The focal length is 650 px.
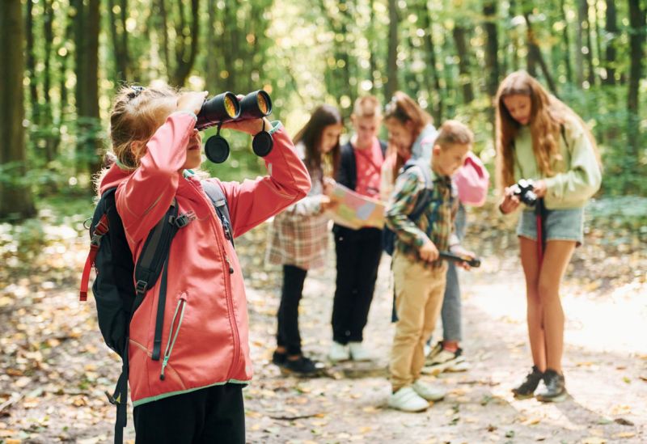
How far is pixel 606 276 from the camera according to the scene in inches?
291

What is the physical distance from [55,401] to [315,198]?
237cm

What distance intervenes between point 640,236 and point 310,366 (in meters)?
5.76

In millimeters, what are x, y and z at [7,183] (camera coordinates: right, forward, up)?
(-4589, 9383, 564)

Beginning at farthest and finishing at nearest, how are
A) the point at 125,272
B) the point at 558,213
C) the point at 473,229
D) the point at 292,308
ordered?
the point at 473,229 > the point at 292,308 > the point at 558,213 > the point at 125,272

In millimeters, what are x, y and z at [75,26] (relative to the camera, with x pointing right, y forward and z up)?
(-6139, 15992, 4847)

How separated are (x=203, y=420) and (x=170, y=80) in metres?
17.4

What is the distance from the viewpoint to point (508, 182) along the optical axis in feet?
14.6

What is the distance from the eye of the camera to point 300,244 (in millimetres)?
5199

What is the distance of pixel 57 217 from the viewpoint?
10289 mm

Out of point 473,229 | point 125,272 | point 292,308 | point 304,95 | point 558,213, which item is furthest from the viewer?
point 304,95

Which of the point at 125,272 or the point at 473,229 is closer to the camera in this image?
the point at 125,272

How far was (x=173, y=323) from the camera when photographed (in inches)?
82.7

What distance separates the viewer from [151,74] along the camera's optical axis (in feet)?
78.0

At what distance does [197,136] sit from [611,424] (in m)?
2.97

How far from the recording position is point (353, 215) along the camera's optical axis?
515 centimetres

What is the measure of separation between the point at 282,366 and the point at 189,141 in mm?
3499

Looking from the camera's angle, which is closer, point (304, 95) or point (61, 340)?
point (61, 340)

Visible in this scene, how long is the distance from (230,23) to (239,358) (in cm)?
2150

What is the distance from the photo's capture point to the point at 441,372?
5145 mm

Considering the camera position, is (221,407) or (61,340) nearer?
(221,407)

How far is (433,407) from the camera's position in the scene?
14.6ft

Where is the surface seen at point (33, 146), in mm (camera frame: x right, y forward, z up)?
(-5865, 13062, 1521)
